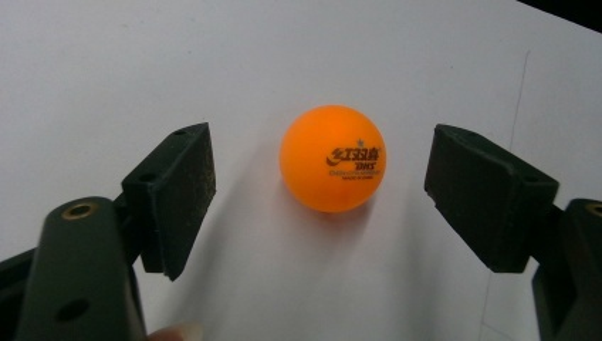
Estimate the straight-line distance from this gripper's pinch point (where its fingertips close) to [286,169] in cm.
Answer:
1.1

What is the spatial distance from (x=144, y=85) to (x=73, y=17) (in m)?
0.061

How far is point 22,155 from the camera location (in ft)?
0.393

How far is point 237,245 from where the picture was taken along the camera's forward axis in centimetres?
11.7

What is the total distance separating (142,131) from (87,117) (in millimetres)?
24

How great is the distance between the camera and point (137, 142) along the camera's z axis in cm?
13.0

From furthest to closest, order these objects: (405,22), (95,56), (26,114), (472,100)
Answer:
(405,22) > (472,100) > (95,56) > (26,114)

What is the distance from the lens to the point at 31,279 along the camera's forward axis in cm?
5.3

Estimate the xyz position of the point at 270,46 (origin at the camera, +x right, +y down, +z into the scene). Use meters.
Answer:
(-0.017, -0.070, 0.173)

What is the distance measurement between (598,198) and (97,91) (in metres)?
0.252

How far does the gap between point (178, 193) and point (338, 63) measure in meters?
0.128

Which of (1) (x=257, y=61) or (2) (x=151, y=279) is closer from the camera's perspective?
(2) (x=151, y=279)

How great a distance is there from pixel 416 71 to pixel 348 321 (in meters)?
0.144

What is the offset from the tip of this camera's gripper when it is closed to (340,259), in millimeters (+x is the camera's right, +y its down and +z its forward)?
(11, 39, 13)

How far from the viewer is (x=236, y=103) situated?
0.150 meters

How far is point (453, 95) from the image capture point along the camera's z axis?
7.01 inches

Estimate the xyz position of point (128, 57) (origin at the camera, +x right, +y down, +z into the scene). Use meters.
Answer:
(-0.086, -0.056, 0.153)

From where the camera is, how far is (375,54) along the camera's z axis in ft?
0.606

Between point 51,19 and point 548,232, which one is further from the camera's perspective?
point 51,19

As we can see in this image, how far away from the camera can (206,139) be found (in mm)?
100

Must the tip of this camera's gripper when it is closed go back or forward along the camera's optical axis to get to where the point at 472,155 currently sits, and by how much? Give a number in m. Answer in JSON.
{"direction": "back", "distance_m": 0.019}

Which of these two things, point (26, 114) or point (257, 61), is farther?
point (257, 61)

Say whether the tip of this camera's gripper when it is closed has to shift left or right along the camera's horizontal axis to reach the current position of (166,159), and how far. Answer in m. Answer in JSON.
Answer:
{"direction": "left", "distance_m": 0.040}

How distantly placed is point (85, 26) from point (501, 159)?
0.195 metres

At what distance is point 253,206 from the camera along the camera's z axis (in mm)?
125

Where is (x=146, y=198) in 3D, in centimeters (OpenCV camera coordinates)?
(-3.5, 0.6, 7.1)

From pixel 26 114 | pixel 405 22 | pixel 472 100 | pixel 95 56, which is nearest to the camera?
pixel 26 114
